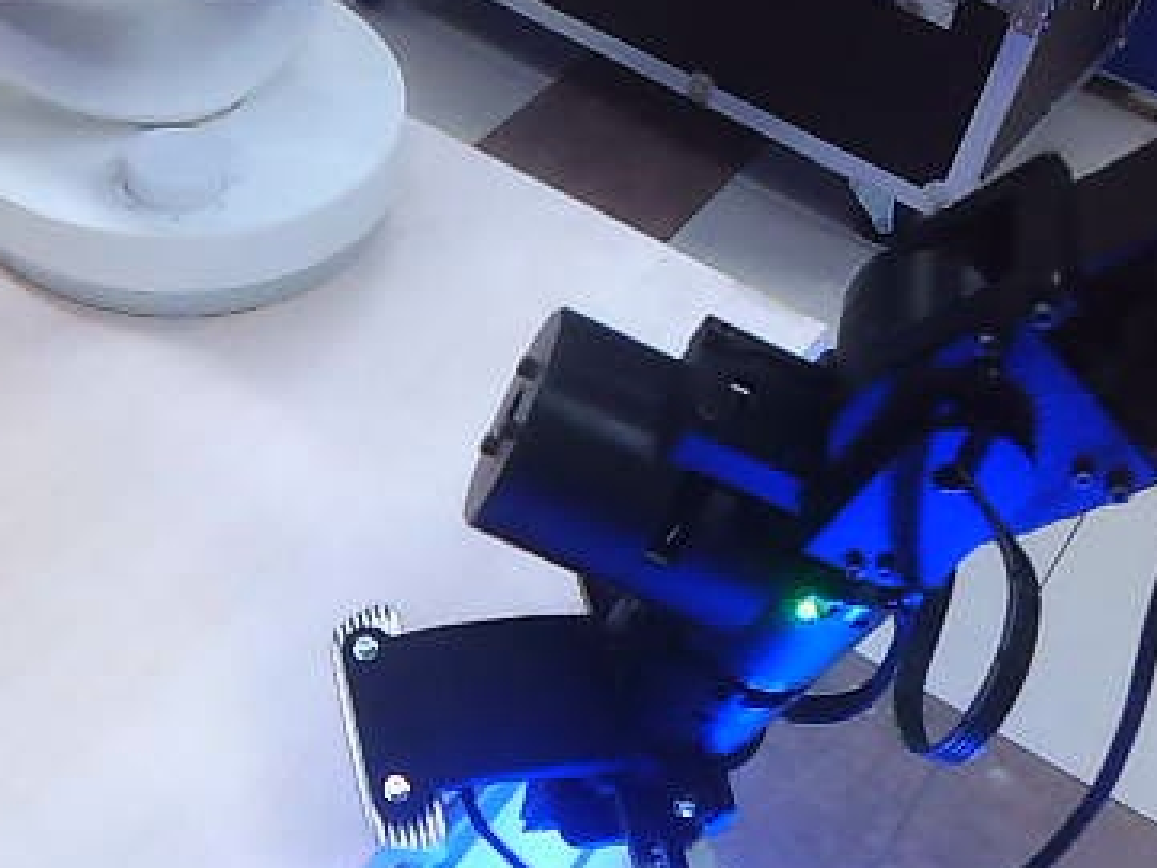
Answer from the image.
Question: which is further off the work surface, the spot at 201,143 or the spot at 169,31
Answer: The spot at 169,31

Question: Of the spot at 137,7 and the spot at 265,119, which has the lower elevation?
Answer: The spot at 265,119

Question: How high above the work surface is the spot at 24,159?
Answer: 53 mm

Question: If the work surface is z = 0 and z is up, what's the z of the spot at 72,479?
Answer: 0 mm

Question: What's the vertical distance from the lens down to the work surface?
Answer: 436 mm

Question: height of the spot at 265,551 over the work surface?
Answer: 0 mm

